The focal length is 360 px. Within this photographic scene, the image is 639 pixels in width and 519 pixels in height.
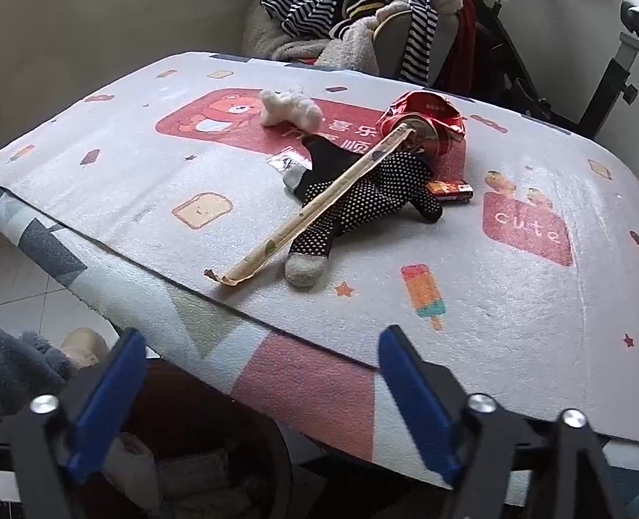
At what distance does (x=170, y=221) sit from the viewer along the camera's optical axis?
270 mm

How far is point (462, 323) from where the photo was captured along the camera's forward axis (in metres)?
0.212

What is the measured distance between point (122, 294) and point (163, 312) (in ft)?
0.126

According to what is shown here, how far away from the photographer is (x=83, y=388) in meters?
0.072

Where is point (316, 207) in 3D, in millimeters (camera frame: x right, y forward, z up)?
(-2, 253, 37)

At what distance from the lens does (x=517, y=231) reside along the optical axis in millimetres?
279

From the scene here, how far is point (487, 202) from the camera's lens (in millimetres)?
307

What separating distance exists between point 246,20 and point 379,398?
1.151 metres

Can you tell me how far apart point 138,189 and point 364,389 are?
266 millimetres

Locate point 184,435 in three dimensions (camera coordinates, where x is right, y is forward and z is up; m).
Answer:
(-0.178, 0.431, -0.250)

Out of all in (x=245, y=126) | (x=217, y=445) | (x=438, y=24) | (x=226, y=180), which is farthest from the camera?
(x=438, y=24)

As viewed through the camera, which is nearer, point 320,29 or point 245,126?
point 245,126

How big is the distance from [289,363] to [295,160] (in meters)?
0.210

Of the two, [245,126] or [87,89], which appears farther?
[87,89]

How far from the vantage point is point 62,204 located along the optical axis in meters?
0.284

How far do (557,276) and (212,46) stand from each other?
47.26 inches

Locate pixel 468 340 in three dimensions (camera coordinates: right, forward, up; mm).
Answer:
(93, 204, -50)

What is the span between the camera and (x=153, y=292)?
223mm

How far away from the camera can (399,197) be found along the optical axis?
10.43 inches

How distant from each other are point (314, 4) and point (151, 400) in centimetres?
98.9

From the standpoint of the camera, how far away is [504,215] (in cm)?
29.3

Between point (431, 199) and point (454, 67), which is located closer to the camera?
point (431, 199)

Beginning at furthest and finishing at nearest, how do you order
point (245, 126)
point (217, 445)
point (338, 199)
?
point (217, 445)
point (245, 126)
point (338, 199)
